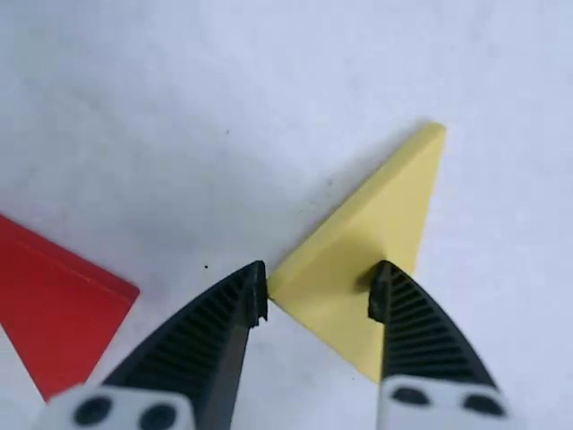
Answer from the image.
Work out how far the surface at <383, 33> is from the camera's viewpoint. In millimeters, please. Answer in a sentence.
The distance between the lens and the surface at <383, 33> is 107 millimeters.
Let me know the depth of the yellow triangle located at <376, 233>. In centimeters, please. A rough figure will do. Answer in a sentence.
The yellow triangle located at <376, 233> lies at roughly 12 centimeters from the camera.
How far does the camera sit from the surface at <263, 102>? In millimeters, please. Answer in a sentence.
The z-distance from the camera to the surface at <263, 102> is 115 millimeters.
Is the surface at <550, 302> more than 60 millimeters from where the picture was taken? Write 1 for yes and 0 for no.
1
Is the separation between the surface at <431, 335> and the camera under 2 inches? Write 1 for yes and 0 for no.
0
